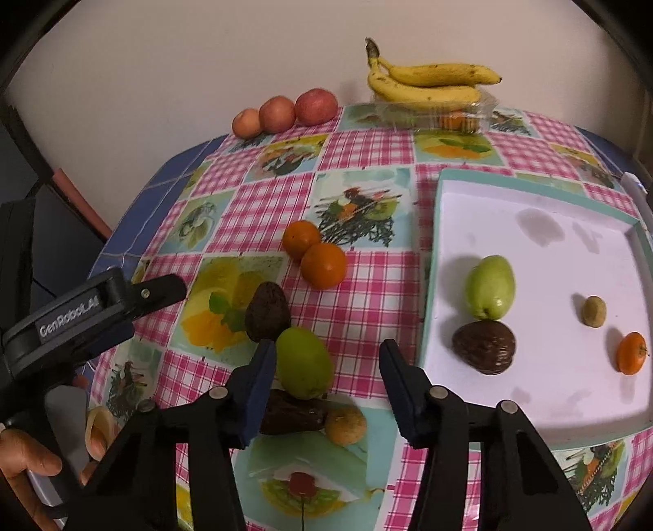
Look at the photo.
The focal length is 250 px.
i need the depth for the green fruit at 304,364 Answer: 0.150m
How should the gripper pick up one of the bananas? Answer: Gently, without squeezing, to avoid bruising
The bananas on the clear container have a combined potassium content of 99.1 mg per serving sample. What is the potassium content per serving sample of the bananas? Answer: 99.1 mg
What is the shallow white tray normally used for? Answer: Holding or carrying items
What is the direct line distance between the small brown fruit at 345,425 and the dark wrinkled fruit at 292,417? Answer: 0.034m
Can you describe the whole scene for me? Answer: A table with a pink-checked, fruit-print cloth holds assorted fruit, some loose and some on a white tray with a pale green rim. Bananas rest on a clear plastic container at the back, near a row of reddish round fruits against a plain wall. Black gripper fingers reach in from the bottom, and part of a hand shows at the lower left.
